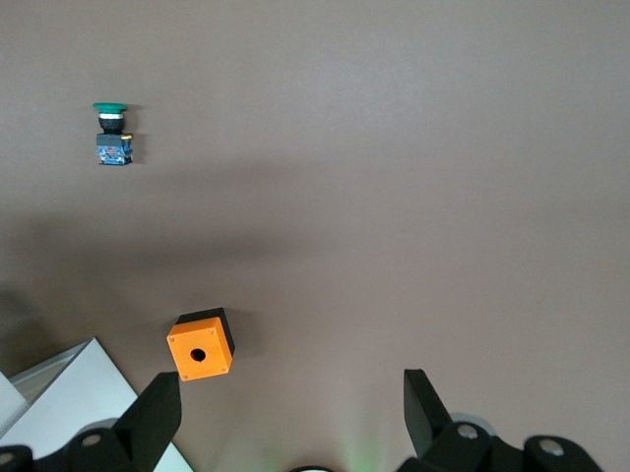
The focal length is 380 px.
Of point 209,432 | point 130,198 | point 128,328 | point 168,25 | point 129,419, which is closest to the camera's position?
point 129,419

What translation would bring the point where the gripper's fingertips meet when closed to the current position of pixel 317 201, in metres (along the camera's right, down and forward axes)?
(0.011, -0.113, 0.392)

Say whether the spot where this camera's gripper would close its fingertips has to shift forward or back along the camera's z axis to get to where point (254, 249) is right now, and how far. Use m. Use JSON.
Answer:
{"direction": "forward", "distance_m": 0.410}

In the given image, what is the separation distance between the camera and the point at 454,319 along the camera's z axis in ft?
2.04

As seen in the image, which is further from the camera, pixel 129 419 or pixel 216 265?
pixel 216 265

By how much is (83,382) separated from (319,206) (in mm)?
420

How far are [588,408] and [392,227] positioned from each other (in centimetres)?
51.4

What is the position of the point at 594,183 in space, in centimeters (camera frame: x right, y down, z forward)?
(41.3, -8.1, 56.3)

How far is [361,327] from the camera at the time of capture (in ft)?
2.03

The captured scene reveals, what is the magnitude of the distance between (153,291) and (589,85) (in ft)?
2.29

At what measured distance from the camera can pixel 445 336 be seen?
0.63 meters

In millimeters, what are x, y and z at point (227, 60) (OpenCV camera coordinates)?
(-117, -232, 495)

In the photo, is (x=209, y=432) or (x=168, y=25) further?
(x=209, y=432)

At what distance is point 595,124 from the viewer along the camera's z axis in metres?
0.54

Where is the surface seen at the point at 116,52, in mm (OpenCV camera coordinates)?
(-260, -240, 488)

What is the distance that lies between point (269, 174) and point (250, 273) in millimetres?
155

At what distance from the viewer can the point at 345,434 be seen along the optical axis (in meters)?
0.68

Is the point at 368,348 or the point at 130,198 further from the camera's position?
the point at 368,348

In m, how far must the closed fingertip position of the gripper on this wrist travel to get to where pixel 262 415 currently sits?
0.57

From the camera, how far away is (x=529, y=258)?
0.59 meters

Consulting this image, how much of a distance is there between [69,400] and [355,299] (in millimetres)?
420

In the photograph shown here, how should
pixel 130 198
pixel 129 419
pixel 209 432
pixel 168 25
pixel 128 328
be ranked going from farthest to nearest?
pixel 209 432
pixel 128 328
pixel 130 198
pixel 168 25
pixel 129 419

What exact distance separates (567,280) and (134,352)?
0.71 meters

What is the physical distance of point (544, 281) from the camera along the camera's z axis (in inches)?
23.91

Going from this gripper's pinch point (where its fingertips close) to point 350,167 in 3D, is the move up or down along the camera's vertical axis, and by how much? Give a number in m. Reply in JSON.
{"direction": "up", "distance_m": 0.159}

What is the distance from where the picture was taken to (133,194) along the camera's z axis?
542 mm

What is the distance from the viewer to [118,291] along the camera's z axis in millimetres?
583
